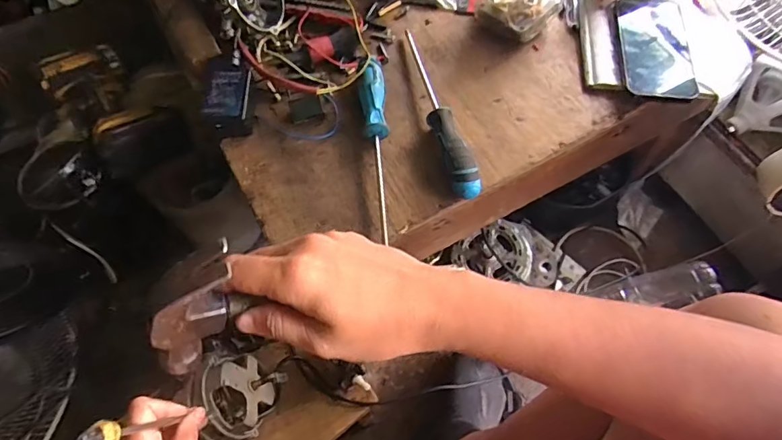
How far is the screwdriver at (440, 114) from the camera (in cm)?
55.2
